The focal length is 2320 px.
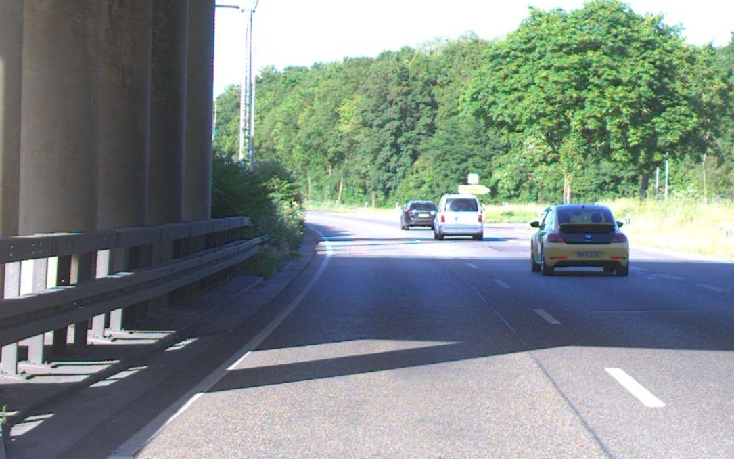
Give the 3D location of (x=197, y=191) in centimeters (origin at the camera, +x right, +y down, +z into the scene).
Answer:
(-263, -59, 3598)

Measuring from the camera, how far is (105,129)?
25477 millimetres

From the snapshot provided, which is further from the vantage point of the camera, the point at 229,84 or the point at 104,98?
the point at 229,84

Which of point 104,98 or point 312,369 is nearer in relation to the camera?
point 312,369

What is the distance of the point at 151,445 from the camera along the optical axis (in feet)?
48.9

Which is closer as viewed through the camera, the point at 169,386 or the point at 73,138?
the point at 169,386

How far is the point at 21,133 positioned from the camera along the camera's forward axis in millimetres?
20288

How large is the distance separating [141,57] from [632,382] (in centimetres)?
1227

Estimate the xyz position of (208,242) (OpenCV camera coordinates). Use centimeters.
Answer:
(-229, 19, 3365)

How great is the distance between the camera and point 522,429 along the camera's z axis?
16062 millimetres

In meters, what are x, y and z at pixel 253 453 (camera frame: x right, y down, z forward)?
(-0.71, 1.39, 14.57)

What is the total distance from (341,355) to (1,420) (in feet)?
27.4

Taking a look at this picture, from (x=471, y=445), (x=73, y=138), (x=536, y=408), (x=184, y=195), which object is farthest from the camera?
(x=184, y=195)

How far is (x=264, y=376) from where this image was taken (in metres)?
20.8

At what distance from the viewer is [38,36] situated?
2047cm

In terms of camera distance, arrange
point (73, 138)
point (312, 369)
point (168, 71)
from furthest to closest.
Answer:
point (168, 71)
point (73, 138)
point (312, 369)

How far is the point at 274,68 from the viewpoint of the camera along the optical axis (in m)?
73.8

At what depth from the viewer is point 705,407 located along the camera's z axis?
17742 mm

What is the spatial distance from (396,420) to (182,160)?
19.6 metres

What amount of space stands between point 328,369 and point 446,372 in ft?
3.68

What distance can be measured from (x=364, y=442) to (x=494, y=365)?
7.39m

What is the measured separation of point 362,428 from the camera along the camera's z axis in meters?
16.2

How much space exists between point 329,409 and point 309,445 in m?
2.53
